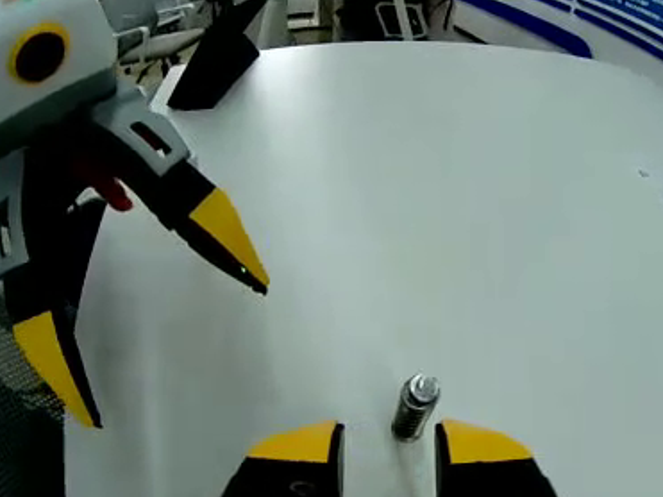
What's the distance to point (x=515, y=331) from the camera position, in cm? 21.1 centimeters
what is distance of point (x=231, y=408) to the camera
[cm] 18.8 centimeters
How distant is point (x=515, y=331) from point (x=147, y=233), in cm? 28.3 centimeters
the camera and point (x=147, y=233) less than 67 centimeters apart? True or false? true
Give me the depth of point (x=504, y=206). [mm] 294 millimeters
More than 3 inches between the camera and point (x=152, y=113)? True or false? true
